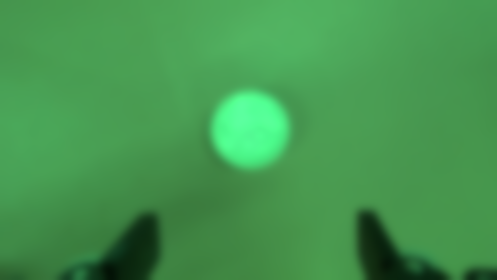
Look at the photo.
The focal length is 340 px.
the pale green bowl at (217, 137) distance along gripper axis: 43.0 cm
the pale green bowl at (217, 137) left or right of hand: left
